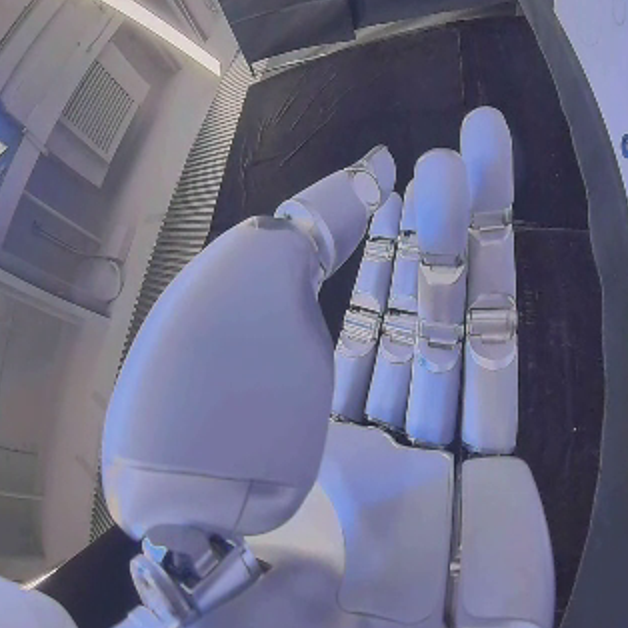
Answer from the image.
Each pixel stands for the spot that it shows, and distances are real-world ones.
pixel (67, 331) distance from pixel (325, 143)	66.0 in.
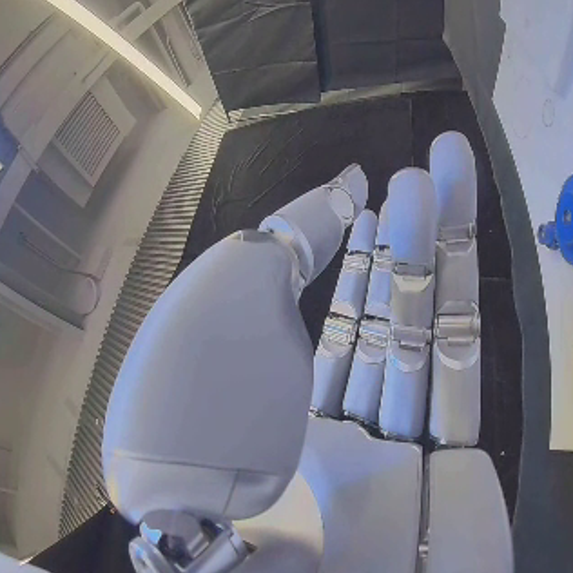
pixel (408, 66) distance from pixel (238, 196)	37.6 in.
